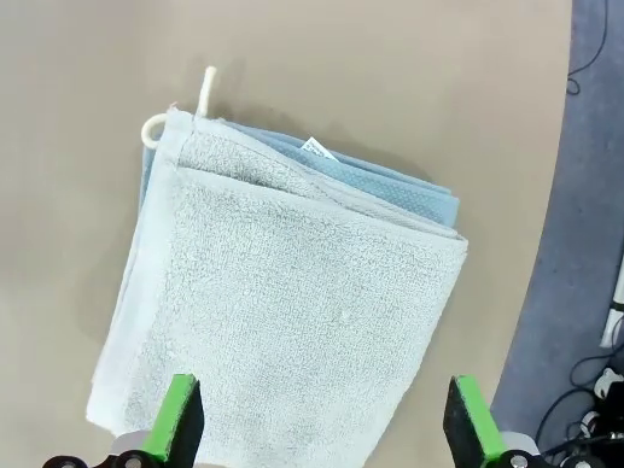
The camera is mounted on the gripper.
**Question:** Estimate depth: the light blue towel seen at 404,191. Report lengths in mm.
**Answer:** 229 mm

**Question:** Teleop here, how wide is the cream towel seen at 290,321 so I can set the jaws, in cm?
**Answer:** 18 cm

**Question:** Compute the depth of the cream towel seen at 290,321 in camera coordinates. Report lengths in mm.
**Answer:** 235 mm

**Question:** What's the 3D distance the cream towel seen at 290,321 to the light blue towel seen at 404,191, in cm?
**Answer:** 9 cm

